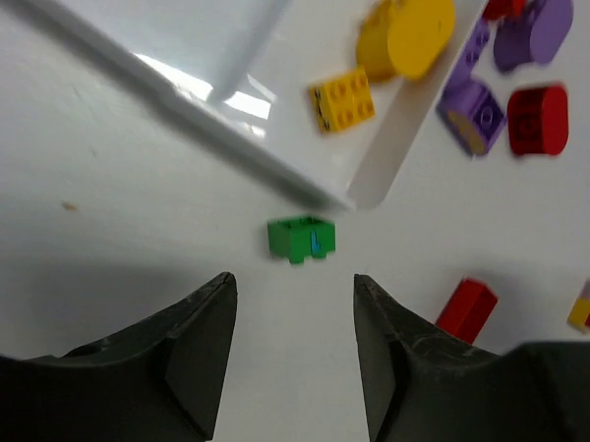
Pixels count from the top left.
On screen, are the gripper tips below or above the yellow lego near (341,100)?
below
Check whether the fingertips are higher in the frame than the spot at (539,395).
yes
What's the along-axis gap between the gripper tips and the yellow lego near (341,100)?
~0.131 m
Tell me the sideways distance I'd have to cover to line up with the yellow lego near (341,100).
right: 0.025 m
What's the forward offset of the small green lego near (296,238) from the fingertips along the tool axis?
~0.062 m
